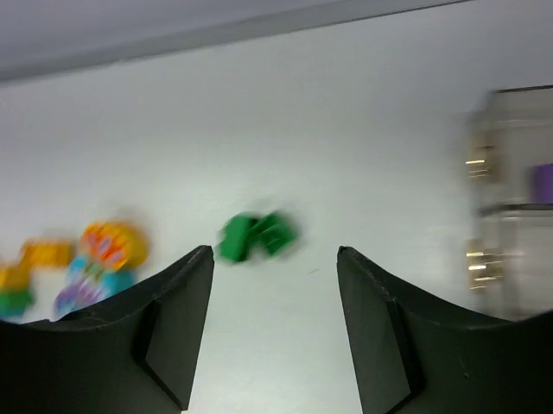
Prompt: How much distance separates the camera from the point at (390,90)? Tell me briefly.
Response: About 30.5 cm.

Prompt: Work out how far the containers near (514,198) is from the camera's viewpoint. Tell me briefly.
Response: I'd estimate 26.8 cm.

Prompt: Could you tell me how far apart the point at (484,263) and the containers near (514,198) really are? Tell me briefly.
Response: Around 5.7 cm.

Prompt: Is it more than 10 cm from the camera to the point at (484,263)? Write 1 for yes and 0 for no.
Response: 1

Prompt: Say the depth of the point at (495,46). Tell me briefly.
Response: The point at (495,46) sits about 28.3 cm away.

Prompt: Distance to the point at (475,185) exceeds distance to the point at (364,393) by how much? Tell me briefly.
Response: 17.2 cm more distance.

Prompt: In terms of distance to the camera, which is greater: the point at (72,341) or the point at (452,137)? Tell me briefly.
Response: The point at (452,137).

